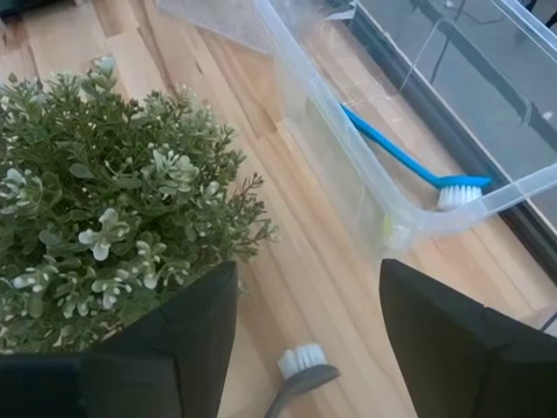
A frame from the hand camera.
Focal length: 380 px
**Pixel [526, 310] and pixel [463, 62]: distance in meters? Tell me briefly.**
Straight-line distance, pixel [526, 310] to pixel [463, 62]: 0.238 meters.

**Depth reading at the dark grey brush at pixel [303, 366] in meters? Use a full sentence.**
Measured from the camera, the dark grey brush at pixel [303, 366] is 0.289 meters away.

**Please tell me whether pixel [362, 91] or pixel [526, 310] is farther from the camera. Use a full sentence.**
Ranking pixel [362, 91] and pixel [526, 310] by depth, the farther comes out as pixel [362, 91].

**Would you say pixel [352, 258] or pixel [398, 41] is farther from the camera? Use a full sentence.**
Of the pair pixel [352, 258] and pixel [398, 41], the one farther out is pixel [398, 41].

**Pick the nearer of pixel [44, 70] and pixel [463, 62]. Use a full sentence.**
In this photo, of pixel [44, 70] and pixel [463, 62], the one closer to the camera is pixel [463, 62].

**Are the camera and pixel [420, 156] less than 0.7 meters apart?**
Yep

